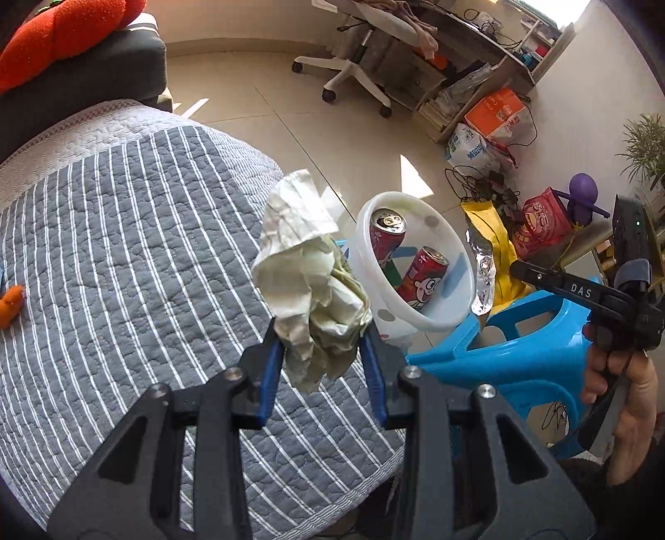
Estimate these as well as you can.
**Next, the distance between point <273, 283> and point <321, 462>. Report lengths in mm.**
196 millimeters

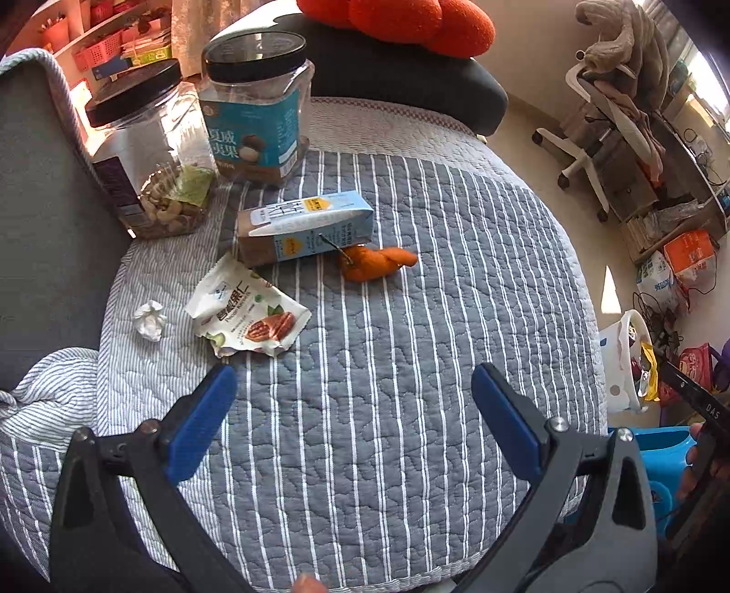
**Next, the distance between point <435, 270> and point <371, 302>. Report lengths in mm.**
83 millimeters

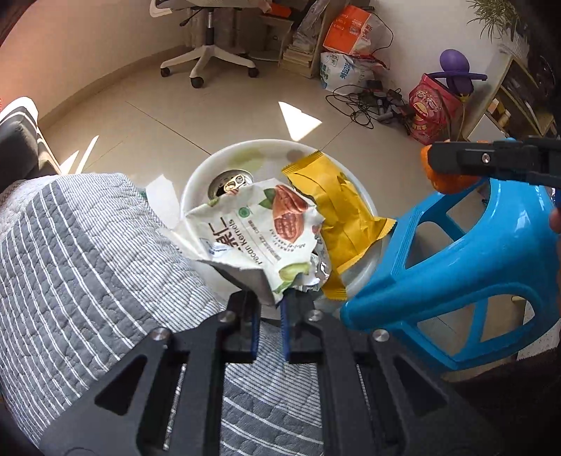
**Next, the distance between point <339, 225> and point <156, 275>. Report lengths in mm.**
170 millimeters

